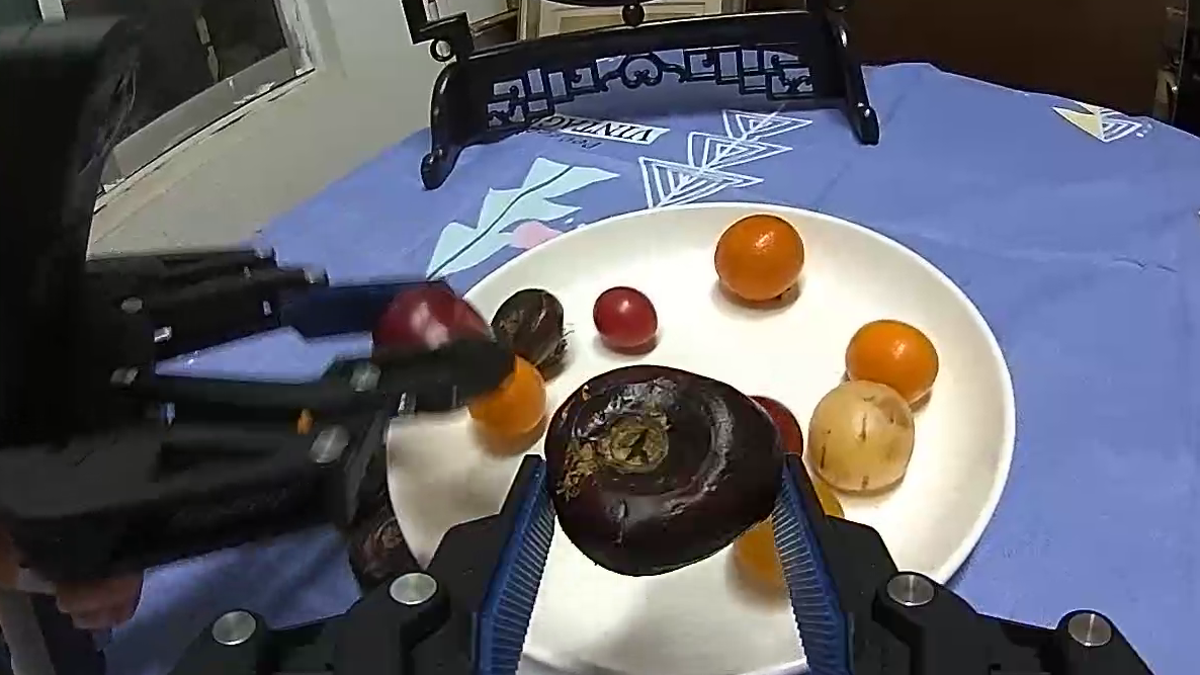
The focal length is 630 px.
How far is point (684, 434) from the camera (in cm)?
11.3
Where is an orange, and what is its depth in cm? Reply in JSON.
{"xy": [759, 252], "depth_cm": 29.6}
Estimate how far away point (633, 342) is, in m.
0.290
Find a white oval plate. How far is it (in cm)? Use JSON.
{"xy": [691, 626], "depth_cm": 18.9}
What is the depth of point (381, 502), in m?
0.231
